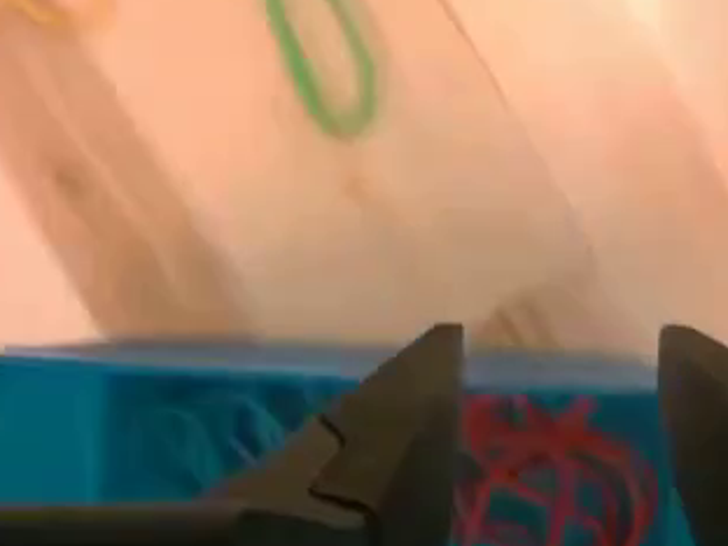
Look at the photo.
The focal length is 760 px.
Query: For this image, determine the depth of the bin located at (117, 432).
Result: 23.1 centimetres.
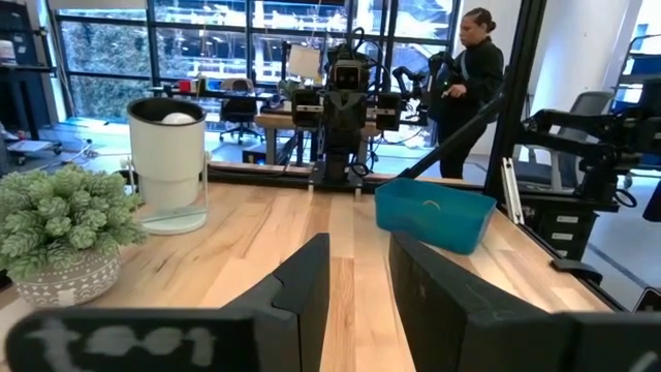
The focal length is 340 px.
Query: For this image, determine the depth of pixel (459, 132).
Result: 72.6 centimetres.
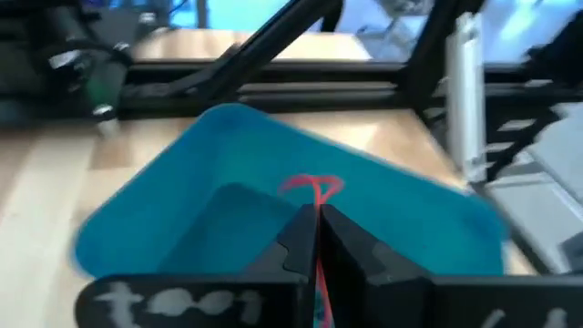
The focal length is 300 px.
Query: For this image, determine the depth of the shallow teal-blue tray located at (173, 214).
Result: 18.7 centimetres.
